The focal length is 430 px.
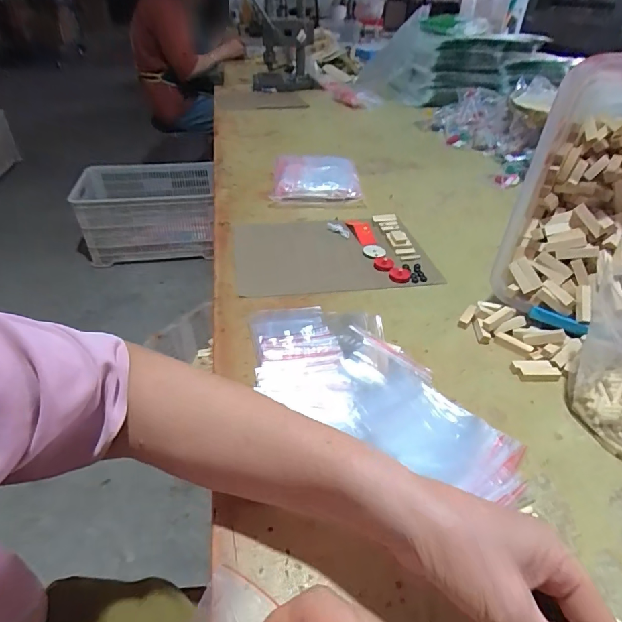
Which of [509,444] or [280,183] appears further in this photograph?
[280,183]

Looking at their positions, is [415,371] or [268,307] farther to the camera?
[268,307]

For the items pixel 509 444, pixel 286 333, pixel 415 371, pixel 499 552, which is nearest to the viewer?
pixel 499 552

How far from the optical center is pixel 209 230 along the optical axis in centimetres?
205.7

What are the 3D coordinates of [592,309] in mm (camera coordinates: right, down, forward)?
(308, -2, 467)

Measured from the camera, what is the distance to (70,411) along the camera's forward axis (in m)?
0.269

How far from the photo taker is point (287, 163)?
0.924 m

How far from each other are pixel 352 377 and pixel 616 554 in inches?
9.72

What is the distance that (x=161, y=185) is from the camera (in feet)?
8.207

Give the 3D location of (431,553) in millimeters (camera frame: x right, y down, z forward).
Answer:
(63, 126, 222)

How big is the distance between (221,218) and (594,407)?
0.593m

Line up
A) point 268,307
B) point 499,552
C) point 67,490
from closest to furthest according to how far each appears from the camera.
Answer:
point 499,552, point 268,307, point 67,490

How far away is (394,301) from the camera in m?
0.571

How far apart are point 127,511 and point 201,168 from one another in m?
1.924

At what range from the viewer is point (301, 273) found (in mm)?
603

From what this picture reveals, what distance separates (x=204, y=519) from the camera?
1076mm

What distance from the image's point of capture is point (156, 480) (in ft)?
3.815

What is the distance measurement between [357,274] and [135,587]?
1.478 feet

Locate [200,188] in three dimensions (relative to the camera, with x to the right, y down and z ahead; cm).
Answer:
(-64.8, -71.9, 250.4)

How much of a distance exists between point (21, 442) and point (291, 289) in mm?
381

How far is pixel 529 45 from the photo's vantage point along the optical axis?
5.574ft

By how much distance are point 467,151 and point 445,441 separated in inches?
37.49

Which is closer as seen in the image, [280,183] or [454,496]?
[454,496]
